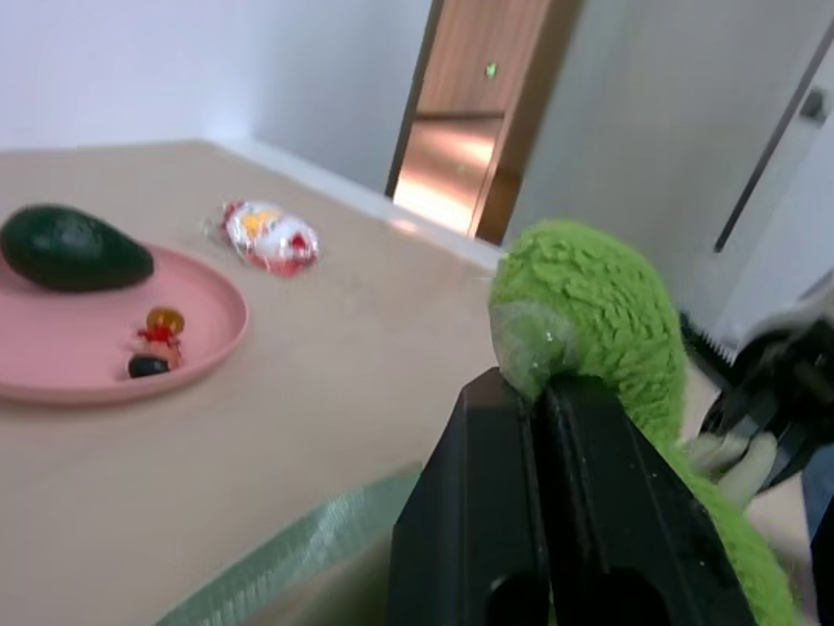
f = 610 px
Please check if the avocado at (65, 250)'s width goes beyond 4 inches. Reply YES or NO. NO
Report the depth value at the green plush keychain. About 3.5 inches
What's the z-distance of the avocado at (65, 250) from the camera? About 14.1 inches
